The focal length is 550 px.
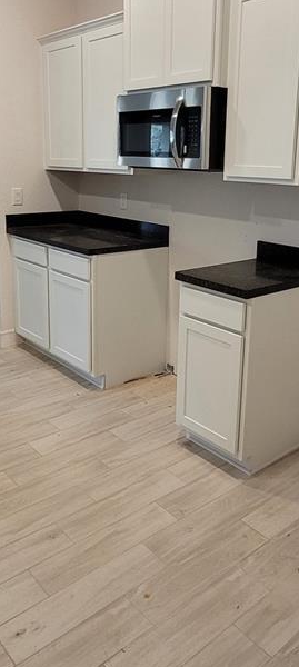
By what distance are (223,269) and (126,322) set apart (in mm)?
943

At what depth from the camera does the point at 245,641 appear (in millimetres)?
1755

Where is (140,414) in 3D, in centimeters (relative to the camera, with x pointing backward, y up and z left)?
(-314, -43, 4)

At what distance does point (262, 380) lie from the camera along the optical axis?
246 centimetres

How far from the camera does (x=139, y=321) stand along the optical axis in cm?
347

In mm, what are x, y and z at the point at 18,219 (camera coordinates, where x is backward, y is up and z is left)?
(-3981, 854, 957)

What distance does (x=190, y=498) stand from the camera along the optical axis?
7.91ft

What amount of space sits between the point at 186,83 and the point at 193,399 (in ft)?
5.07

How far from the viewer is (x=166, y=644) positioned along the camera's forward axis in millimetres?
1750

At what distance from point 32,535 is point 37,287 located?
1901 millimetres

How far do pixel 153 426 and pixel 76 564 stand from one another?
1042 mm

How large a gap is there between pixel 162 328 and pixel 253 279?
4.17 ft

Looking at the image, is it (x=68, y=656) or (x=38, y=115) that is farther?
(x=38, y=115)

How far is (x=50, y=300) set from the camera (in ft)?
11.8

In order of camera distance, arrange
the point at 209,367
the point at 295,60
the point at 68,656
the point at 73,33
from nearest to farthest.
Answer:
1. the point at 68,656
2. the point at 295,60
3. the point at 209,367
4. the point at 73,33

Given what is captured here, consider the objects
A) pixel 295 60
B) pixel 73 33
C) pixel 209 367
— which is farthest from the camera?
pixel 73 33

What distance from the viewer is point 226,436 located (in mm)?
2541

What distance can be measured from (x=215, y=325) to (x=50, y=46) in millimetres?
2506

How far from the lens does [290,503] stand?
2384 mm

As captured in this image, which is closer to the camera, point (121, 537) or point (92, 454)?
point (121, 537)

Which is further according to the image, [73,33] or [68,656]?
[73,33]

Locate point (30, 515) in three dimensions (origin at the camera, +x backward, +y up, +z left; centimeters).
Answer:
(-232, -71, 47)

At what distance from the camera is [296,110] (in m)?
2.20
